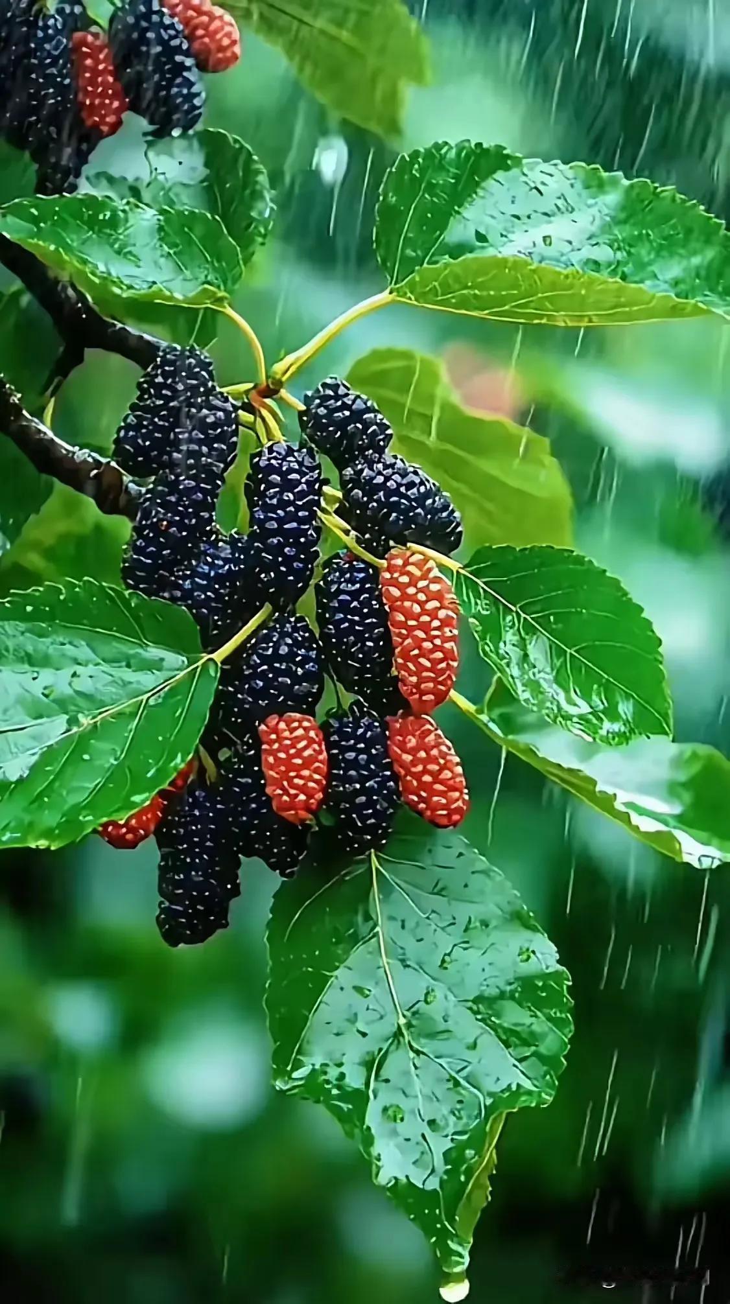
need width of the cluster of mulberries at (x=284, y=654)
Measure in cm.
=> 4.9
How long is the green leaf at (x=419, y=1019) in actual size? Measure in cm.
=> 7.3
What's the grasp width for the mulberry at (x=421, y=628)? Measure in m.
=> 0.010
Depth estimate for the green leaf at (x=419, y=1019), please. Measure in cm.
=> 31.4
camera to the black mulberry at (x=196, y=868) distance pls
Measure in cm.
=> 32.4
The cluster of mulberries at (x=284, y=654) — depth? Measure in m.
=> 0.305
